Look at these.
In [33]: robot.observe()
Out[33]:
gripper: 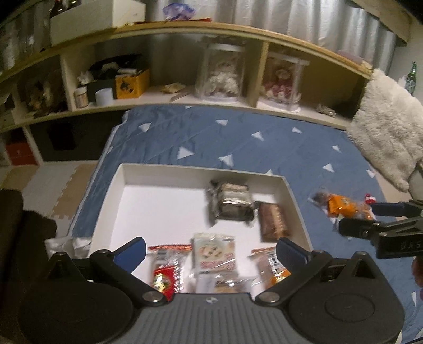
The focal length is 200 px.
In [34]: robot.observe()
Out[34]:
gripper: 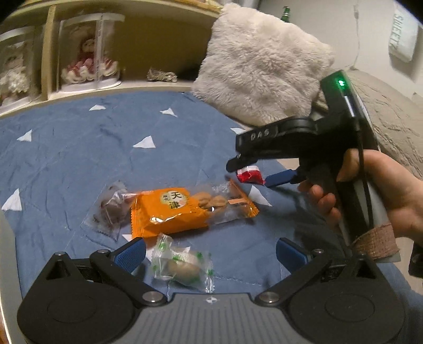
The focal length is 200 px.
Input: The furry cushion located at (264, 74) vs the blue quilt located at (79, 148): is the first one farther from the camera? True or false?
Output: True
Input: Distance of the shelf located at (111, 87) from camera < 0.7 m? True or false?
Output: True
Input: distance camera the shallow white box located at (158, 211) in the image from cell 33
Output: About 0.332 m
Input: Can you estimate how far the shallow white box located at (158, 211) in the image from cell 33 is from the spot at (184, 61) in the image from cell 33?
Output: About 0.728 m
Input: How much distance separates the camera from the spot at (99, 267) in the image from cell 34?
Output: About 0.077 m
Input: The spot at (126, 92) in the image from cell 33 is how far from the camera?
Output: About 0.617 m
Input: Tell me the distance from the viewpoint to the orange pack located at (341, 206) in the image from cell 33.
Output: About 0.374 m
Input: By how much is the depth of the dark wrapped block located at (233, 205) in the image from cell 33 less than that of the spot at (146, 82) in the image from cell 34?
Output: 0.187 m
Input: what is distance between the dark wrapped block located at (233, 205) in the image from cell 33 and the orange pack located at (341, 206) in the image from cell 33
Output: About 0.260 m
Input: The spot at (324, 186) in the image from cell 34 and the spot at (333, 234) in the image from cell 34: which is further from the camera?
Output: The spot at (333, 234) in the image from cell 34
